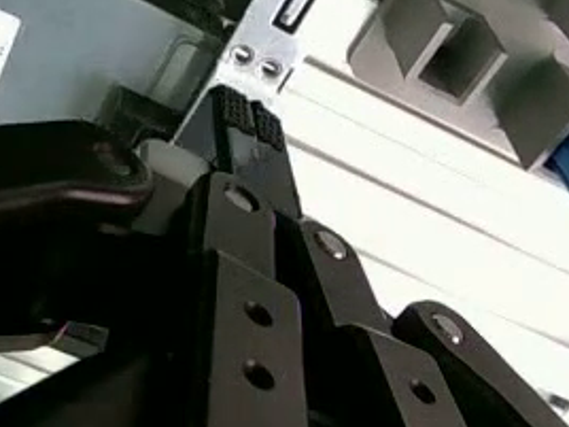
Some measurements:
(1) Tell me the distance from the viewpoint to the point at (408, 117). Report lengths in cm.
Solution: Approx. 40.0 centimeters
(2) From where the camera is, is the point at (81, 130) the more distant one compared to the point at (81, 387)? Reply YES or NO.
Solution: YES
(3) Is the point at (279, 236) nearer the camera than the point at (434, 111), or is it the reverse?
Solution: The point at (279, 236)
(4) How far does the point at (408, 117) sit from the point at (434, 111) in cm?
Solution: Approx. 1.4 centimeters
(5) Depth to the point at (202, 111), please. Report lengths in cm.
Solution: Approx. 16.1 centimeters
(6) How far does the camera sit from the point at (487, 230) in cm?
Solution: Approx. 44.0 centimeters
